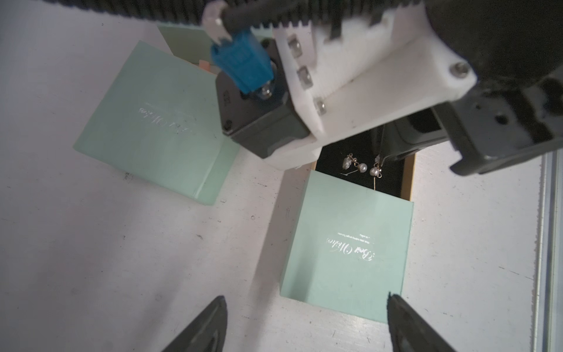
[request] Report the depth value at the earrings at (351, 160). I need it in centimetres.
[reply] 19.0
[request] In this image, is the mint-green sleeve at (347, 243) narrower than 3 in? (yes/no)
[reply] No.
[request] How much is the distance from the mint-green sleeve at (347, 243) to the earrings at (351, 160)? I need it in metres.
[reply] 0.076
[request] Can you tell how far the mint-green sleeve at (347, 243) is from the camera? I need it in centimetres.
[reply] 15.3
